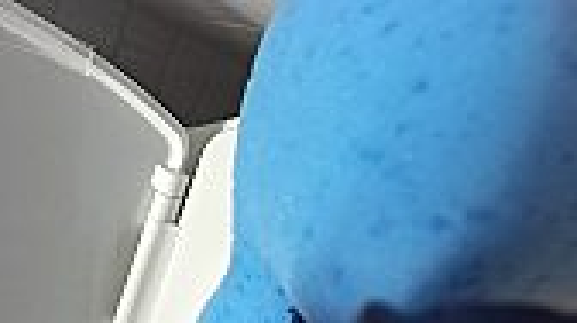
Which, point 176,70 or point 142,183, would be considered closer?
point 142,183

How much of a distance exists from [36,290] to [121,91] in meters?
0.173

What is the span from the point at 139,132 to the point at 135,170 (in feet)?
0.106

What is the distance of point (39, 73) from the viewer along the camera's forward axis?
0.659 feet

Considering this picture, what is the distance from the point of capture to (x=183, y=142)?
0.254 meters

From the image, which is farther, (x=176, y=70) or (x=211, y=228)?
(x=176, y=70)

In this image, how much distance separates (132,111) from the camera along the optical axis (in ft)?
0.777

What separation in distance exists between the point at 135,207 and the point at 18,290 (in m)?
0.102

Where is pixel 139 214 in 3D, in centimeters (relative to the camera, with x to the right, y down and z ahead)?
(-12.3, 4.4, 26.1)

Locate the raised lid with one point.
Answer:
(73,173)

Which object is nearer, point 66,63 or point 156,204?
point 66,63

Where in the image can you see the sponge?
(413, 156)

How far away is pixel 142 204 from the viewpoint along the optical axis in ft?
0.853

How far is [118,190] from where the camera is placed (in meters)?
0.248

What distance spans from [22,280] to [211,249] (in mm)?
146

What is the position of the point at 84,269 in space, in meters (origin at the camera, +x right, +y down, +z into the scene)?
(-0.165, 0.089, 0.251)

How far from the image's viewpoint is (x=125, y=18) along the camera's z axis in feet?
1.535

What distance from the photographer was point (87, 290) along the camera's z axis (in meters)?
0.256

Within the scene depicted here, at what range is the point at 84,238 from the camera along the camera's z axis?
9.63 inches
